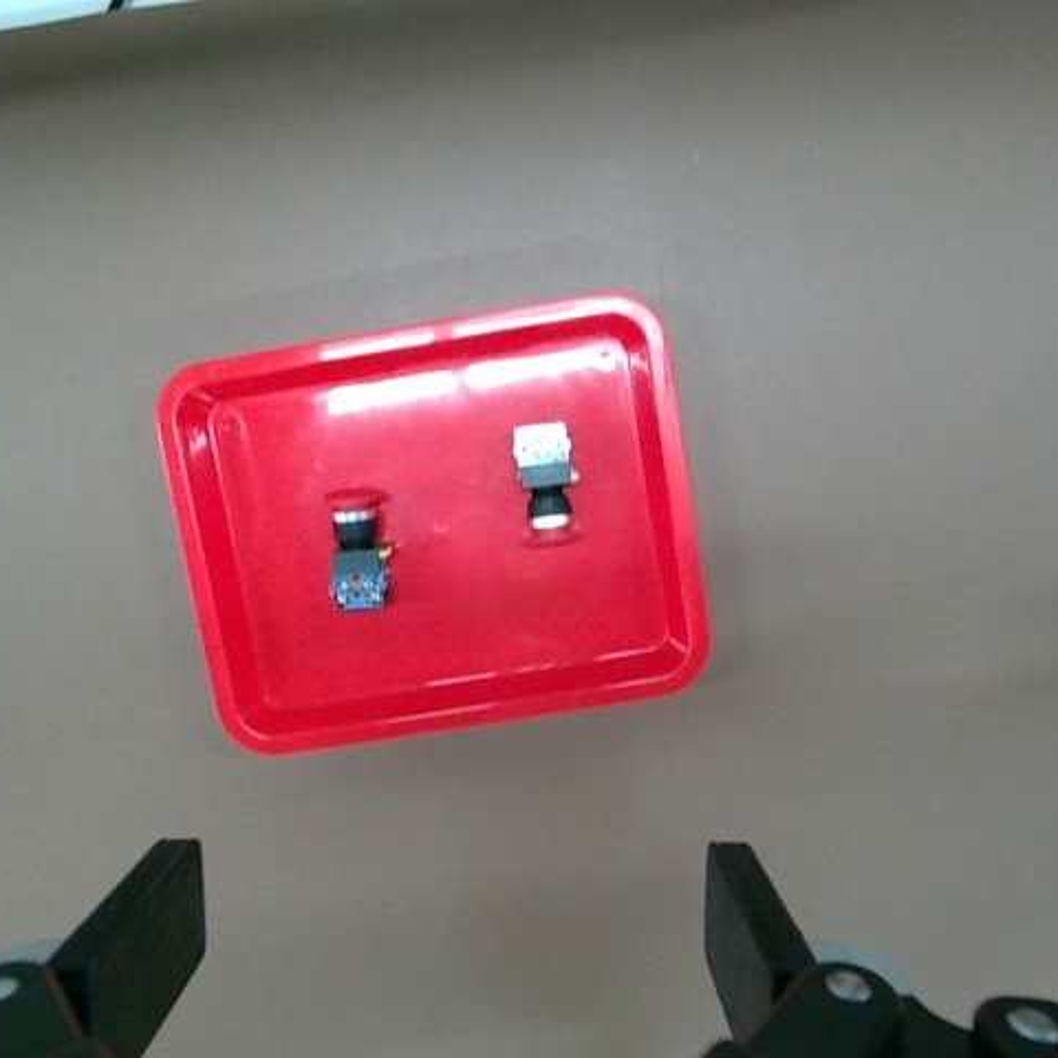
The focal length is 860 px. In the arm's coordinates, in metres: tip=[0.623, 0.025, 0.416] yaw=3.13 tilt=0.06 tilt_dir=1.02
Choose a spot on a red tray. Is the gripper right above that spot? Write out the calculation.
Red tray: at (463, 618)
Spot straight below the gripper: (517, 540)
Gap right in the image ≈ -0.037 m
Gap up in the image ≈ -0.053 m
Image right, in the arm's axes = (cos(yaw), sin(yaw)) = (cos(3.13), sin(3.13)) = (-1.000, 0.012)
Image up, in the arm's axes = (-sin(yaw), cos(yaw)) = (-0.012, -1.000)
Move = gap right * image right + gap up * image up = -0.037 * (-1.000, 0.012) + (-0.053) * (-0.012, -1.000) = (0.038, 0.053) m
Target = tip + move = (0.623, 0.025) + (0.038, 0.053) = (0.661, 0.078) m
Length of the move = sqrt(0.038^2 + 0.053^2) = 0.065 m
Lined up (within 0.02 m)? 0.065 >= 0.02, so no
